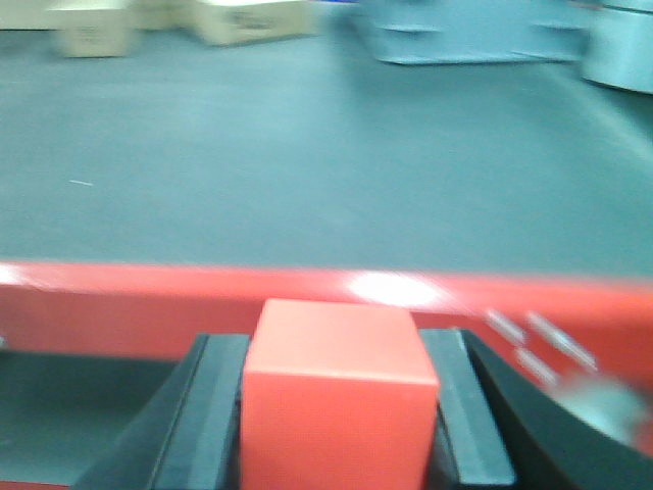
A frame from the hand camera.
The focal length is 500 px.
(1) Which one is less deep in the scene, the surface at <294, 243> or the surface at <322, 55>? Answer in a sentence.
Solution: That's the surface at <294, 243>.
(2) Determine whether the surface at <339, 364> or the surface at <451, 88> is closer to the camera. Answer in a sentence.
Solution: The surface at <339, 364> is closer to the camera.
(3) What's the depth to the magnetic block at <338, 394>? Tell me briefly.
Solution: Looks like 84 mm.
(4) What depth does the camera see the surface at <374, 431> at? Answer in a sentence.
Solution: The surface at <374, 431> sits about 85 mm away.
